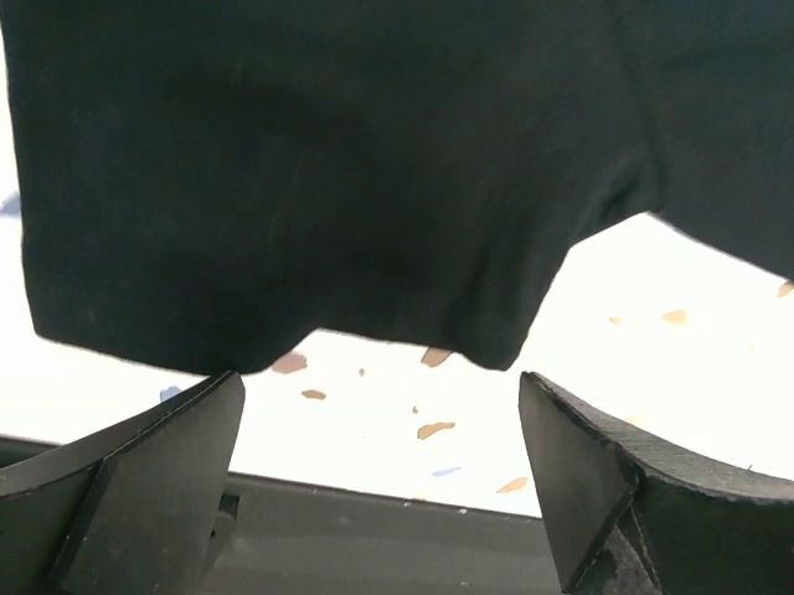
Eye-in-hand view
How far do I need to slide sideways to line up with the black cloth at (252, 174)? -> 0.035 m left
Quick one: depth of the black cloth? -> approximately 0.137 m
